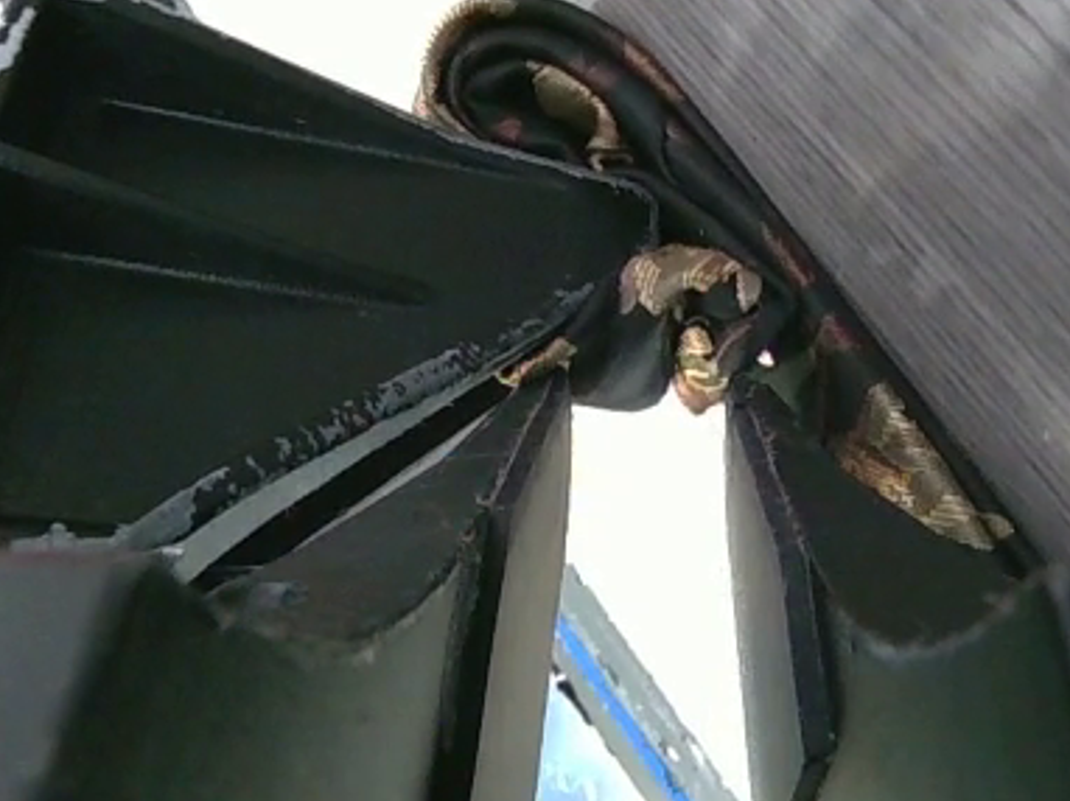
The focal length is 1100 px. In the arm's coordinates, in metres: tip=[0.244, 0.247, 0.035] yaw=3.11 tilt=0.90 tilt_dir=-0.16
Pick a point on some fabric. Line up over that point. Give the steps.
Fabric: pixel (726, 301)
Spot straight below the gripper: (688, 372)
Offset right in the picture ≈ 0.000 m
Offset up in the picture ≈ 0.009 m
Picture right, in the arm's axes = (cos(yaw), sin(yaw)) = (cos(3.11), sin(3.11)) = (-1.000, 0.032)
Picture up, in the arm's axes = (-sin(yaw), cos(yaw)) = (-0.032, -1.000)
Move = offset right × picture right + offset up × picture up = 0.000 × (-1.000, 0.032) + 0.009 × (-0.032, -1.000) = (0.000, -0.009) m
New position = tip + move = (0.244, 0.247) + (0.000, -0.009) = (0.244, 0.238) m
Length of the move = √(0.000² + (-0.009)²) = 0.009 m
Lined up already (within 0.02 m)? 0.009 < 0.02, so yes
